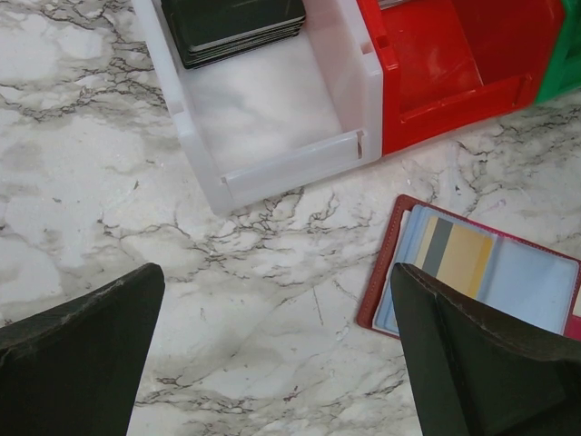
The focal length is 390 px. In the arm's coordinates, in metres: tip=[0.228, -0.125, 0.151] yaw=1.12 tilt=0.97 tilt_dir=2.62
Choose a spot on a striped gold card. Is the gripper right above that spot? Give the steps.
Striped gold card: pixel (456, 249)
Where the gripper would land: (268, 267)
Offset right in the picture ≈ 0.142 m
Offset up in the picture ≈ 0.012 m
Picture right, in the arm's axes = (cos(yaw), sin(yaw)) = (cos(1.12), sin(1.12)) = (0.436, 0.900)
Picture up, in the arm's axes = (-sin(yaw), cos(yaw)) = (-0.900, 0.436)
Move = offset right * picture right + offset up * picture up = 0.142 * (0.436, 0.900) + 0.012 * (-0.900, 0.436) = (0.051, 0.133) m
New position = tip + move = (0.228, -0.125) + (0.051, 0.133) = (0.279, 0.008) m
Distance to move = sqrt(0.051^2 + 0.133^2) = 0.142 m
Lined up (within 0.02 m)? 0.142 >= 0.02, so no
